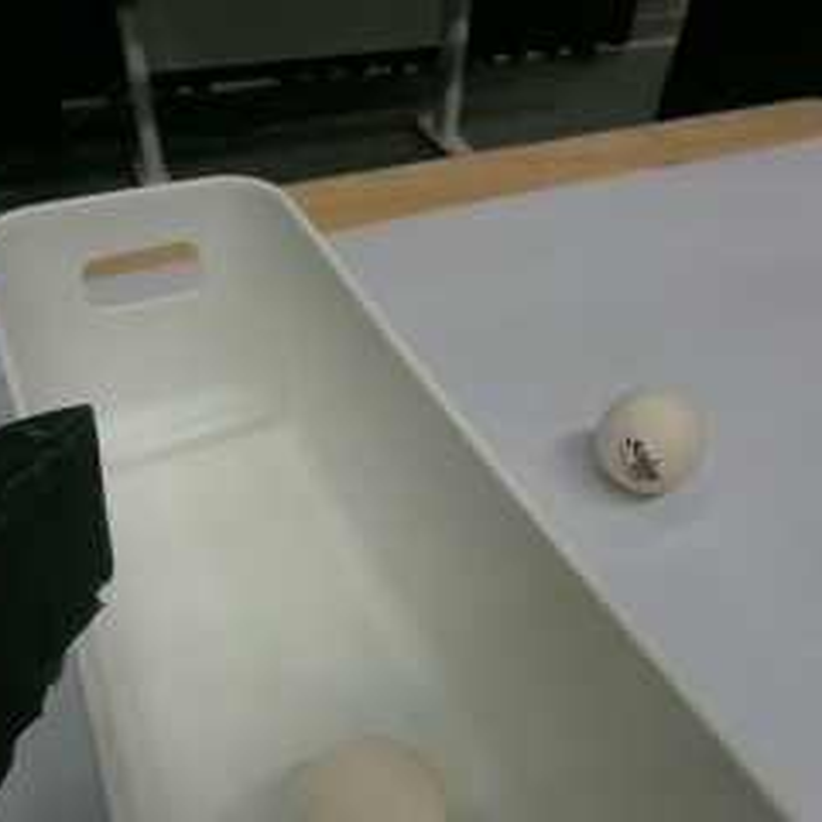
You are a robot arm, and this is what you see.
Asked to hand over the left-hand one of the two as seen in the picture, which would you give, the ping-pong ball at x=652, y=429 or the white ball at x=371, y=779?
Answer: the white ball
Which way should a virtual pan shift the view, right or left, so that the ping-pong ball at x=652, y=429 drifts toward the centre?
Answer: right
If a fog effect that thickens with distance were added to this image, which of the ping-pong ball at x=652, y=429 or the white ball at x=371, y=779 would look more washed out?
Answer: the ping-pong ball
